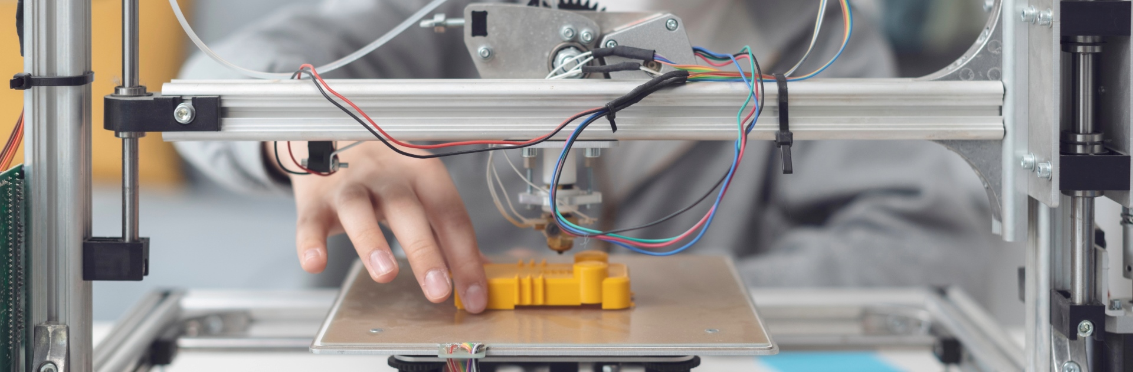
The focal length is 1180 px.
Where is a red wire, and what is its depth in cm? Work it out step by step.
Position in the image: (412, 145)
Edge pixels: (299, 68), (549, 136)
Apparent size = sqrt((549 - 299)**2 + (136 - 68)**2) = 259 px
Physical size ~ 11.3 cm
Depth = focal length * physical size / apparent size = 1180 * 11.3 / 259 = 51.5 cm
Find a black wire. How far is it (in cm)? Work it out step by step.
Position in the image: (434, 156)
Edge pixels: (294, 76), (597, 110)
Apparent size = sqrt((597 - 294)**2 + (110 - 76)**2) = 305 px
Physical size ~ 13.2 cm
Depth = focal length * physical size / apparent size = 1180 * 13.2 / 305 = 51.1 cm
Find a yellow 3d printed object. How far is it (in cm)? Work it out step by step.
Position in the image: (557, 283)
Edge pixels: (455, 299), (628, 280)
Apparent size = sqrt((628 - 455)**2 + (299 - 280)**2) = 174 px
Physical size ~ 8.3 cm
Depth = focal length * physical size / apparent size = 1180 * 8.3 / 174 = 56.3 cm
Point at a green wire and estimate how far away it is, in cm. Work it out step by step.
Position in the image: (737, 131)
Edge pixels: (593, 234), (753, 86)
Apparent size = sqrt((753 - 593)**2 + (234 - 86)**2) = 218 px
Physical size ~ 9.4 cm
Depth = focal length * physical size / apparent size = 1180 * 9.4 / 218 = 50.9 cm
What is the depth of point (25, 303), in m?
0.516
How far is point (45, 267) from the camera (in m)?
0.517
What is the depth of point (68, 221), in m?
0.517
